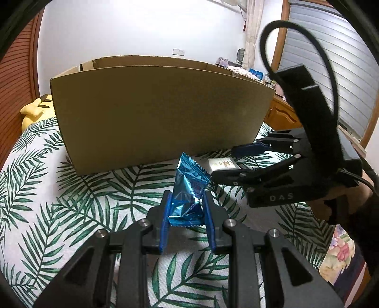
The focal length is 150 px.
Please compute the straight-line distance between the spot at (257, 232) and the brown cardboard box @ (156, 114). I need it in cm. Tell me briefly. Roughly 13.6 cm in a straight line.
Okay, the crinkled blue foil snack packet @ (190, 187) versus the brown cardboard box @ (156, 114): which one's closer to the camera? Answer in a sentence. The crinkled blue foil snack packet is in front.
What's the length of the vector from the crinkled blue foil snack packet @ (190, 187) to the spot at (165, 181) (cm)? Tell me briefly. roughly 6.5 cm
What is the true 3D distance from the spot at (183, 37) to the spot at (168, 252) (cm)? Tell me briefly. Estimated: 216.5 cm.
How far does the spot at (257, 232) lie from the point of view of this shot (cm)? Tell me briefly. About 7.2 cm.
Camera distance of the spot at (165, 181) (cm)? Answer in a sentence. It's about 17.2 cm away.
